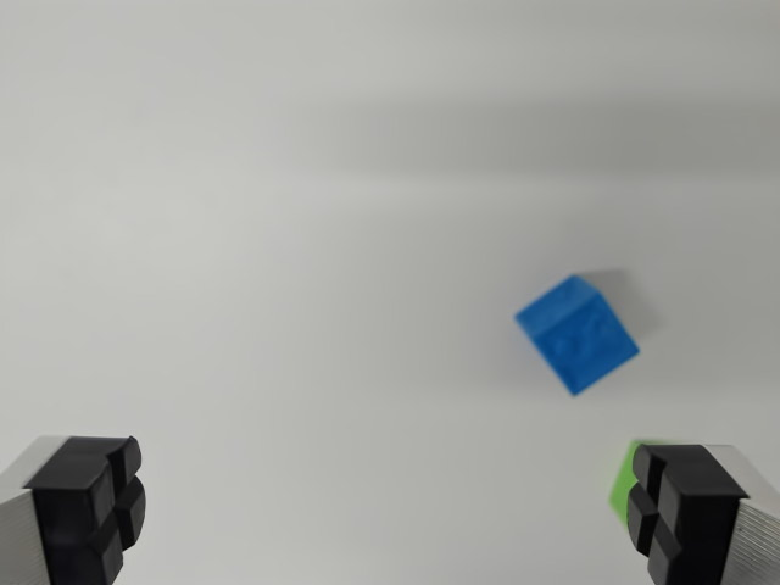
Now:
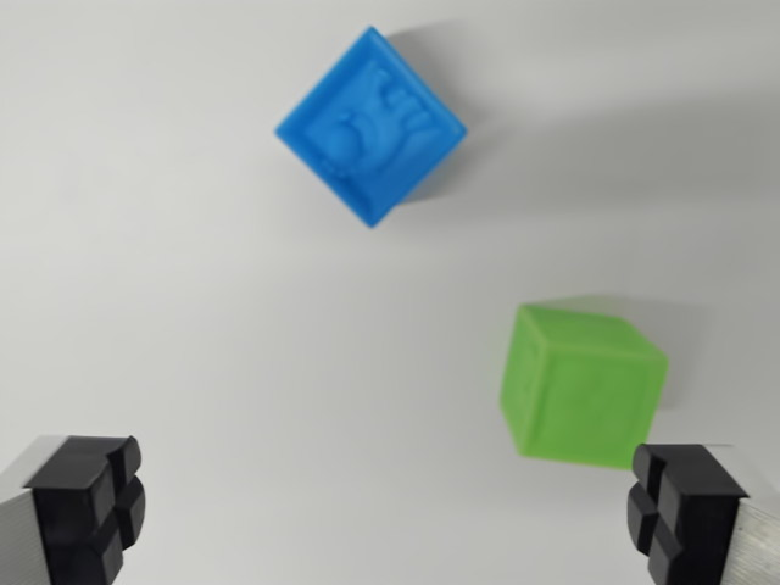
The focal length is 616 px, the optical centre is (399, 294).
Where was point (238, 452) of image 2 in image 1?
[433, 511]
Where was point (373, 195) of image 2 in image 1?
[578, 378]
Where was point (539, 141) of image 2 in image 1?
[662, 344]
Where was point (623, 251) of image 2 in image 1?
[703, 414]
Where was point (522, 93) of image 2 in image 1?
[657, 315]
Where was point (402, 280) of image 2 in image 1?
[563, 415]
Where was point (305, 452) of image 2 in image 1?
[477, 516]
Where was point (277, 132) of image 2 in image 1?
[532, 338]
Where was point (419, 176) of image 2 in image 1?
[607, 371]
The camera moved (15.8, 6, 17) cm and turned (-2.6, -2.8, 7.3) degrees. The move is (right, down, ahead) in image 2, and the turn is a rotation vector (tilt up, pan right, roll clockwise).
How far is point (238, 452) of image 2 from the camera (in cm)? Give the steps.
In image 1: (433, 511)
Lens distortion: small
With the camera's turn undone = (433, 511) rotated by (2.6, 2.8, -7.3) degrees = (488, 473)
Shift in x = 488 − 238 = 250 px
Pixels from centre = 488 − 399 = 89 px
Depth = (focal length × move right − pixels from centre × move ahead) ÷ shift = (616 × 15.8 − 89 × 17) ÷ 250 = (9732.8 − 1513) ÷ 250 = 8219.8 ÷ 250 = 32.9 cm
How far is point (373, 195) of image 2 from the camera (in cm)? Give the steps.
In image 1: (578, 378)
Lens distortion: small
With the camera's turn undone = (578, 378) rotated by (2.6, 2.8, -7.3) degrees = (618, 325)
Shift in x = 618 − 373 = 245 px
Pixels from centre = 618 − 399 = 219 px
Depth = (focal length × move right − pixels from centre × move ahead) ÷ shift = (616 × 15.8 − 219 × 17) ÷ 245 = (9732.8 − 3723) ÷ 245 = 6009.8 ÷ 245 = 24.5 cm
